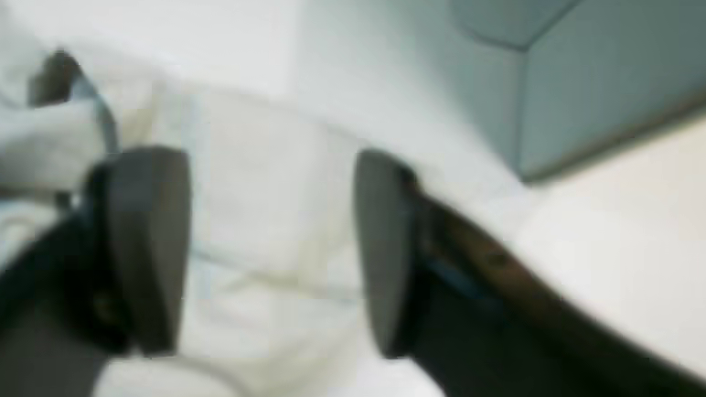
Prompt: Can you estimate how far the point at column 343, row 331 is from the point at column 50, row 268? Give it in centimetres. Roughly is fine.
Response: 23 centimetres

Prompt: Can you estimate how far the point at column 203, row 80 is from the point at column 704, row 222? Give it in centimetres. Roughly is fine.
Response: 36 centimetres

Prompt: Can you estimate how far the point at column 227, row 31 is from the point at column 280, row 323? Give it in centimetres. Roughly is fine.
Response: 19 centimetres

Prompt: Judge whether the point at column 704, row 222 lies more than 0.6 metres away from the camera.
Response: no

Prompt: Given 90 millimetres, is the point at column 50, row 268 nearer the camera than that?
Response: yes

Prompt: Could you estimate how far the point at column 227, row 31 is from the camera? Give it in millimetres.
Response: 328 millimetres

